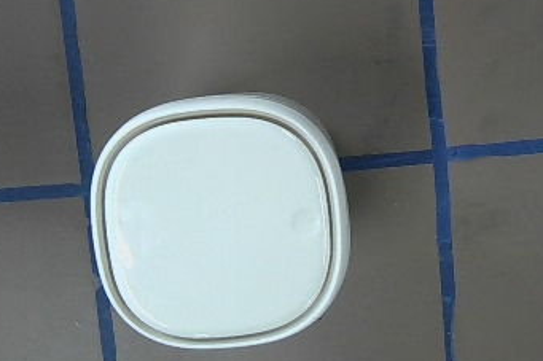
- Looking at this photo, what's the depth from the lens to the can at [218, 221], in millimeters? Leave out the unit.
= 388
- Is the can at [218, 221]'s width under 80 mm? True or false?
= false
